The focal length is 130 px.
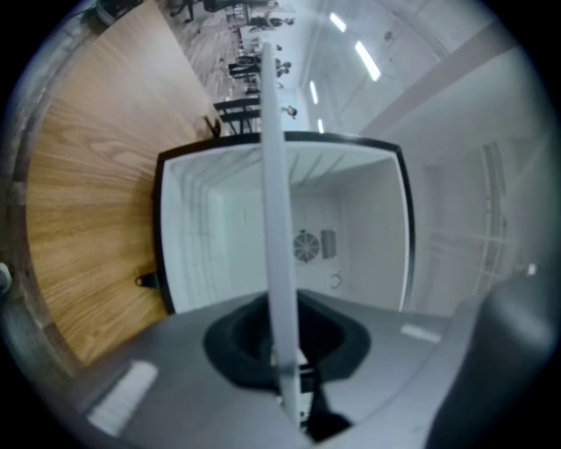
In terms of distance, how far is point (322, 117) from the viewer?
3326 millimetres

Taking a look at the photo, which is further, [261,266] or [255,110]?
[255,110]

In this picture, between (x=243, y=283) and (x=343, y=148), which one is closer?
(x=343, y=148)

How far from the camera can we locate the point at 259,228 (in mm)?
366

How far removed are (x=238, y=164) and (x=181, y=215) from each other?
0.133 meters

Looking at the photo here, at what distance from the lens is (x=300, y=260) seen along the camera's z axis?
36.9cm

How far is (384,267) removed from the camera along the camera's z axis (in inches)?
9.02

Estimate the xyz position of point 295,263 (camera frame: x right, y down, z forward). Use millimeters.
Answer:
(41, 114, 368)

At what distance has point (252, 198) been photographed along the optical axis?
364 mm

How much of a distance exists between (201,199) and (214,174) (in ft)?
0.245

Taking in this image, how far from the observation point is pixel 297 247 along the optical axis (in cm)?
36.6

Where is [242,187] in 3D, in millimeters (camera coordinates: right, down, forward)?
(-96, -91, 313)

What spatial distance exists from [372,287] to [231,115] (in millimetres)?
1265

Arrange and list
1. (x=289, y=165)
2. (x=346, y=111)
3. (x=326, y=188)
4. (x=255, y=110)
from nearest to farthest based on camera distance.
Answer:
(x=289, y=165) < (x=326, y=188) < (x=255, y=110) < (x=346, y=111)

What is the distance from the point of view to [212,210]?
1.024 feet

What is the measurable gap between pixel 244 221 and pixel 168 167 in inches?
9.00

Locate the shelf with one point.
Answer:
(273,219)

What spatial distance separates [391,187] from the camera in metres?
0.201
